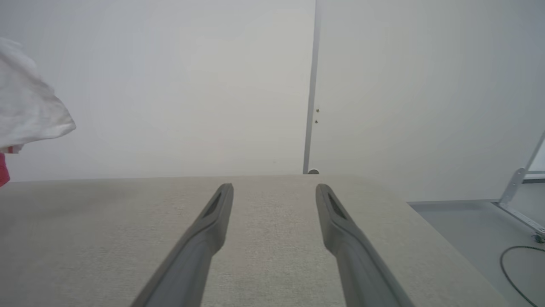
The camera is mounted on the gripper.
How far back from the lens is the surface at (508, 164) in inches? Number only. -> 32.6
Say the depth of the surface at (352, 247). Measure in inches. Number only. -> 2.7
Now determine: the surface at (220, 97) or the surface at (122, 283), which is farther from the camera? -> surface at (220, 97)
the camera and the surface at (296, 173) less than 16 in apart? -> No
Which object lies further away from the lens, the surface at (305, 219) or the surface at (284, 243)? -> surface at (305, 219)
